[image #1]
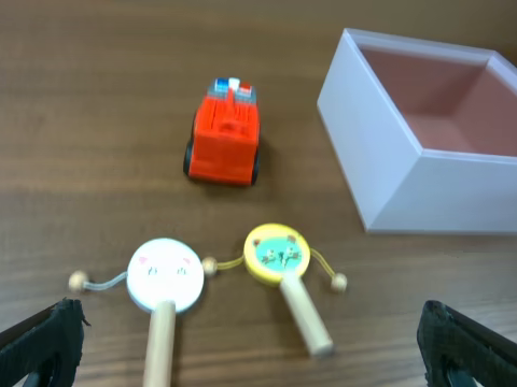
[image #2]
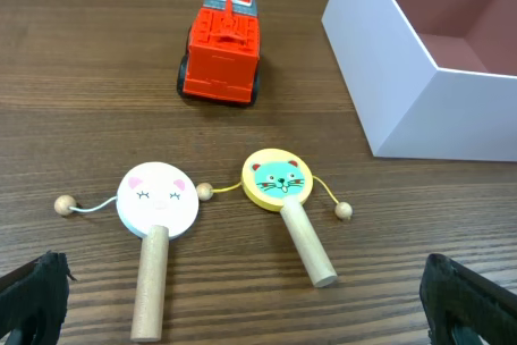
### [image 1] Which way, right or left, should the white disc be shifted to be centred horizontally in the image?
right

